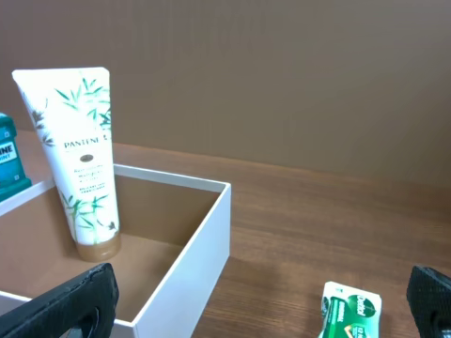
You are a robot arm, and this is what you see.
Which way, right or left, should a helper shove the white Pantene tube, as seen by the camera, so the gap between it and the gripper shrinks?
right

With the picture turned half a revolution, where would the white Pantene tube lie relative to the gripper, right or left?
right

